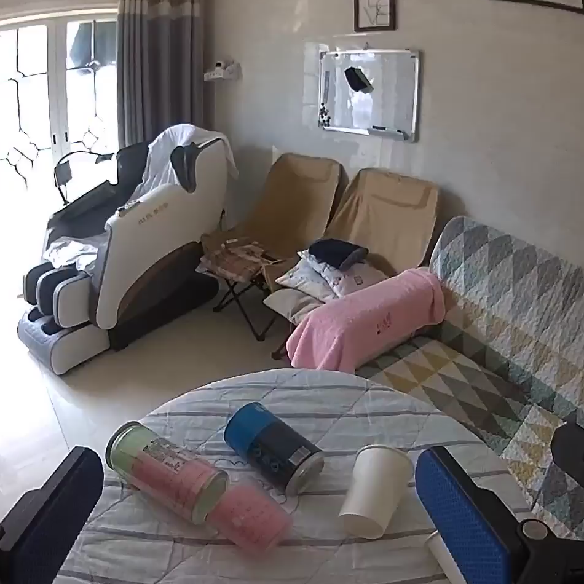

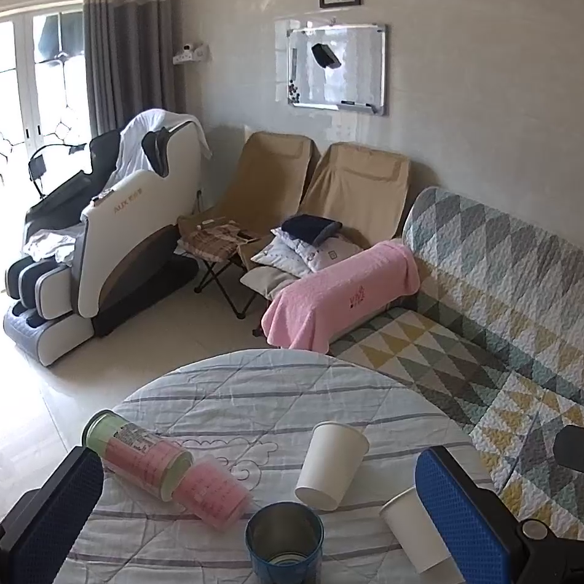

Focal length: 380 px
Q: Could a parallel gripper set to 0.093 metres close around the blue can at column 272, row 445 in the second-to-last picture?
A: yep
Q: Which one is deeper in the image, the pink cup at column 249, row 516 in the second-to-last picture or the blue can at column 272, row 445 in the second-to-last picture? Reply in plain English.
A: Between the blue can at column 272, row 445 in the second-to-last picture and the pink cup at column 249, row 516 in the second-to-last picture, the one lying at greater depth is the blue can.
